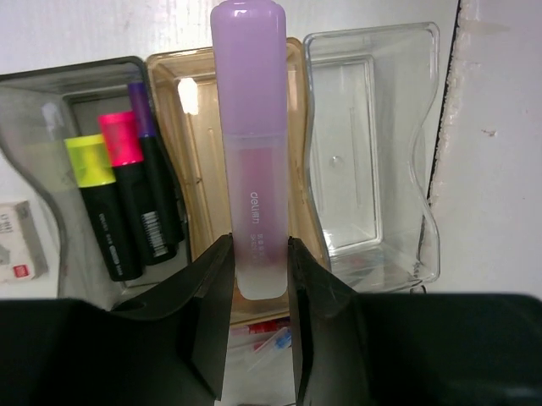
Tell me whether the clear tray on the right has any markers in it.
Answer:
No, it doesn't.
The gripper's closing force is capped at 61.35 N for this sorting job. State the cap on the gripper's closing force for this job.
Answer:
The gripper's closing force is capped at 61.35 N.
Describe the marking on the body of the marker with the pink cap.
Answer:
It has a white barcode printed on its dark body.
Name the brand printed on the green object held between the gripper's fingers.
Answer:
The held object is purple rather than green, and the lettering on it appears to read "deli" followed by more letters.
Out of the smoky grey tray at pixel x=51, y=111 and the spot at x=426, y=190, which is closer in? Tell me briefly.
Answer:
The smoky grey tray at pixel x=51, y=111 is closer.
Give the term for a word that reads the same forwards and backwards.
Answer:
A palindrome
